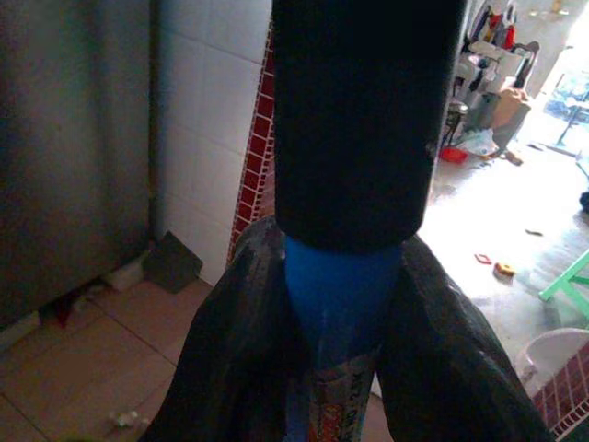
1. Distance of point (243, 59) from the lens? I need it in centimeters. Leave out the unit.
91.6
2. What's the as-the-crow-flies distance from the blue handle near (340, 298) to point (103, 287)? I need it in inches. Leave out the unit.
48.7
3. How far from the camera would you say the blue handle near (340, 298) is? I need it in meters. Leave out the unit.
0.062
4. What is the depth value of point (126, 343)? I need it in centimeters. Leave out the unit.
100.5
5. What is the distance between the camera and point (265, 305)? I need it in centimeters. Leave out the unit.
6.1
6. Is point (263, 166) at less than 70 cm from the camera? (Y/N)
N
